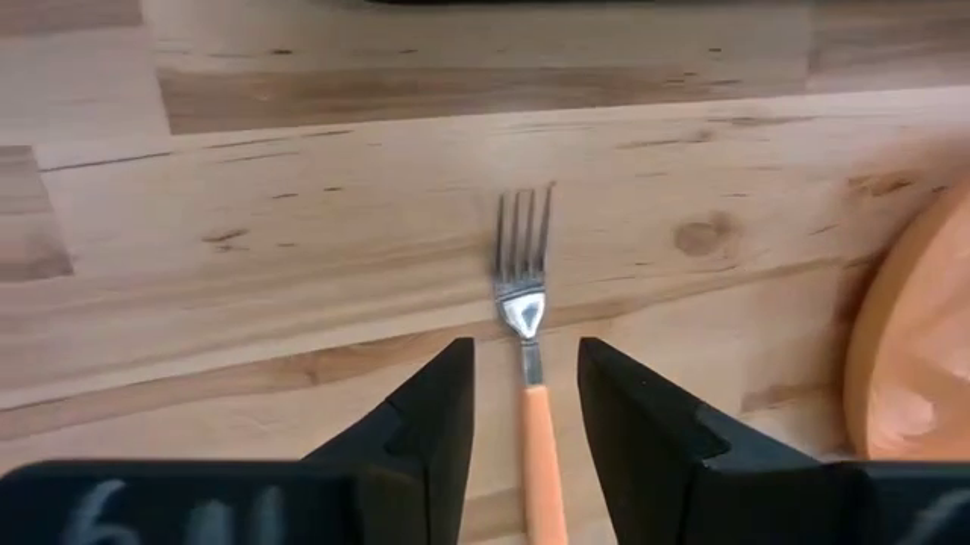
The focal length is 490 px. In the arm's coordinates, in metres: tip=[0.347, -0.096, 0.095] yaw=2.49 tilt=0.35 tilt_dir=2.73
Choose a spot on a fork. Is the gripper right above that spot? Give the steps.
Fork: at (517, 274)
Where the gripper would land: (428, 259)
Offset right in the image: about 0.041 m
Offset up in the image: about -0.010 m
Image right, in the arm's axes = (cos(yaw), sin(yaw)) = (cos(2.49), sin(2.49)) = (-0.795, 0.606)
Image up, in the arm's axes = (-sin(yaw), cos(yaw)) = (-0.606, -0.795)
Move = offset right * image right + offset up * image up = 0.041 * (-0.795, 0.606) + (-0.010) * (-0.606, -0.795) = (-0.027, 0.033) m
New position = tip + move = (0.347, -0.096) + (-0.027, 0.033) = (0.320, -0.063) m
Distance to move = sqrt((-0.027)^2 + 0.033^2) = 0.043 m
Lined up (within 0.02 m)? 0.043 >= 0.02, so no
